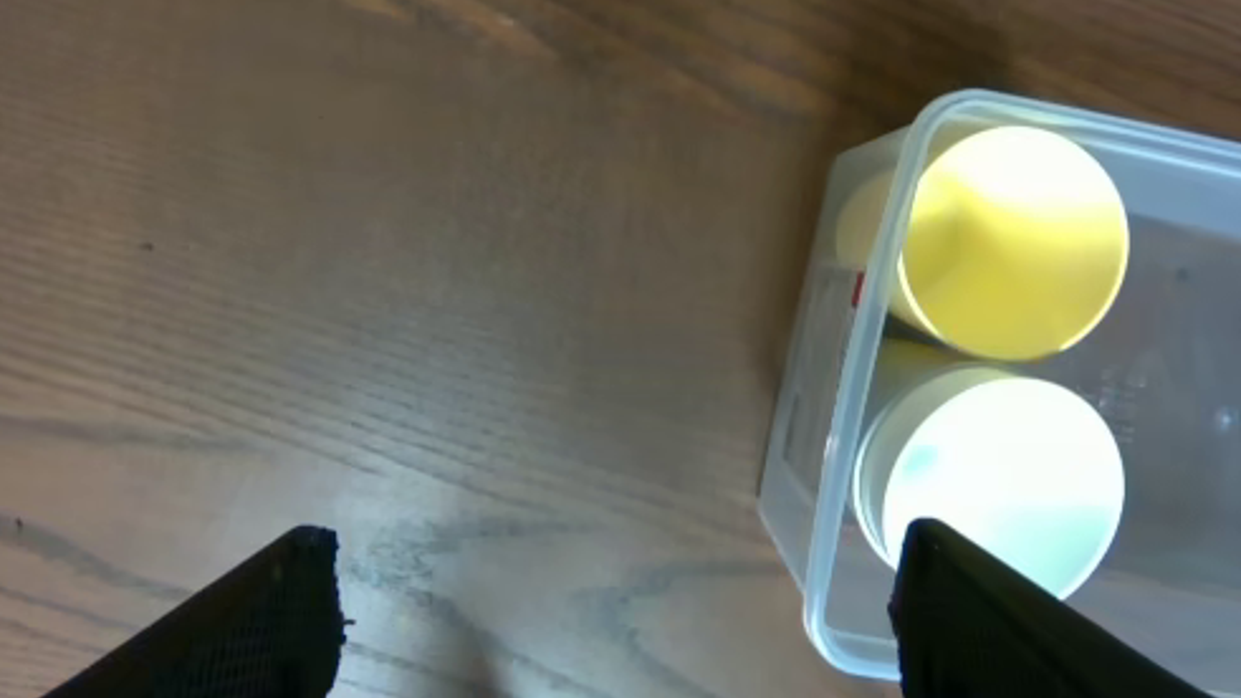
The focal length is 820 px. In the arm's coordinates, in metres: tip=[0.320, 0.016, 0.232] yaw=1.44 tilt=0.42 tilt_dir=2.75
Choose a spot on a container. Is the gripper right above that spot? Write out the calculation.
Container: pixel (1237, 370)
Going straight down, the gripper lands at: (531, 325)
Offset right in the picture ≈ 0.317 m
Offset up in the picture ≈ -0.021 m
Picture right, in the arm's axes = (cos(yaw), sin(yaw)) = (cos(1.44), sin(1.44)) = (0.130, 0.991)
Picture up, in the arm's axes = (-sin(yaw), cos(yaw)) = (-0.991, 0.130)
Move = offset right × picture right + offset up × picture up = 0.317 × (0.130, 0.991) + (-0.021) × (-0.991, 0.130) = (0.062, 0.311) m
New position = tip + move = (0.320, 0.016) + (0.062, 0.311) = (0.382, 0.327) m
Length of the move = √(0.062² + 0.311²) = 0.317 m
Lined up (within 0.02 m)? 0.317 ≥ 0.02, so no
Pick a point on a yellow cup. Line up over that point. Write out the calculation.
Yellow cup: pixel (1012, 264)
Going straight down, the gripper lands at: (531, 325)
Offset right in the picture ≈ 0.182 m
Offset up in the picture ≈ 0.028 m
Picture right, in the arm's axes = (cos(yaw), sin(yaw)) = (cos(1.44), sin(1.44)) = (0.130, 0.991)
Picture up, in the arm's axes = (-sin(yaw), cos(yaw)) = (-0.991, 0.130)
Move = offset right × picture right + offset up × picture up = 0.182 × (0.130, 0.991) + 0.028 × (-0.991, 0.130) = (-0.004, 0.184) m
New position = tip + move = (0.320, 0.016) + (-0.004, 0.184) = (0.316, 0.200) m
Length of the move = √((-0.004)² + 0.184²) = 0.184 m
Lined up before the move (within 0.02 m)? 0.184 ≥ 0.02, so no
